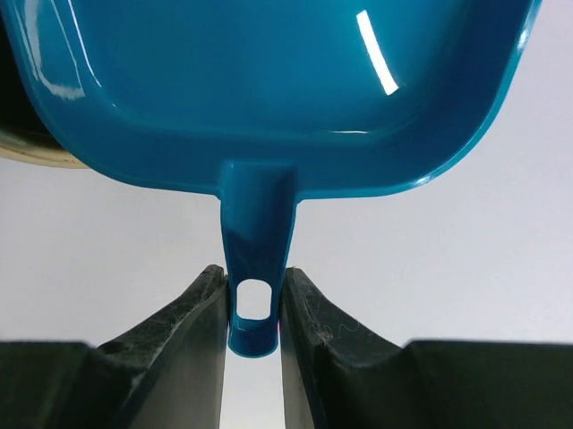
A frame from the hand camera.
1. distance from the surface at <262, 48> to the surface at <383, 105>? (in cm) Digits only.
4.1
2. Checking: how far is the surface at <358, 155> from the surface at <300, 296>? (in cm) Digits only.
4.6
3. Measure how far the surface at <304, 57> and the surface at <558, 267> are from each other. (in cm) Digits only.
35.8
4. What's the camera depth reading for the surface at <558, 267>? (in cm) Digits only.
36.5
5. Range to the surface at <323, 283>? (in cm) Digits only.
37.1
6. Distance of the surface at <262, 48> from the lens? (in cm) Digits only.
11.4
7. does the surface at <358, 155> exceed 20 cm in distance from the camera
no
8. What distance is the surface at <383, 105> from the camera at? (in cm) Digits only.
12.4
